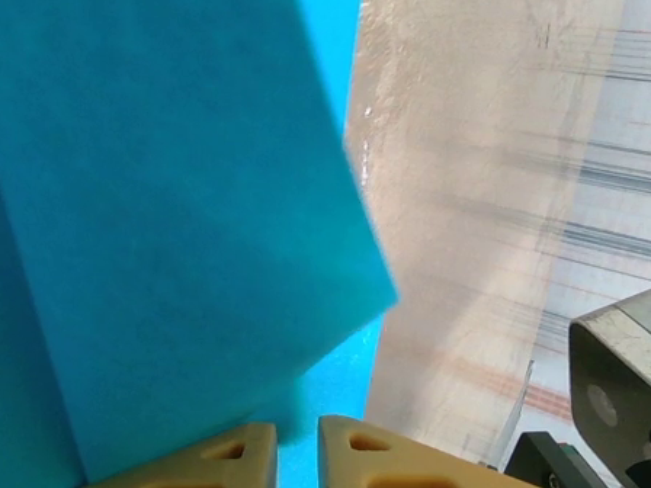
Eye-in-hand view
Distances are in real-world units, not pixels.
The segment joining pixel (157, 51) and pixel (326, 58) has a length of 3.2 cm.
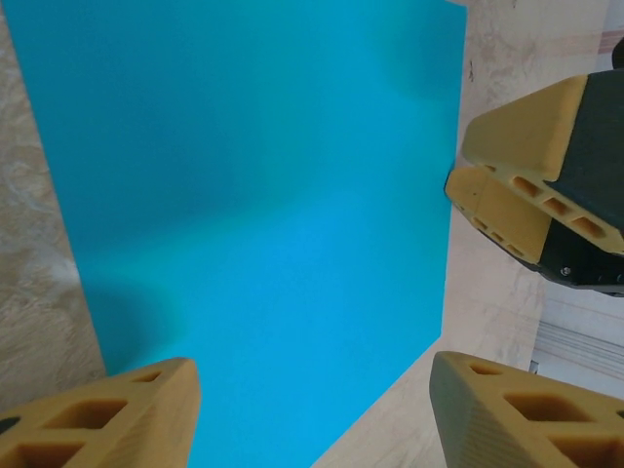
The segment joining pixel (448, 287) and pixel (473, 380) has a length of 18.7 cm.
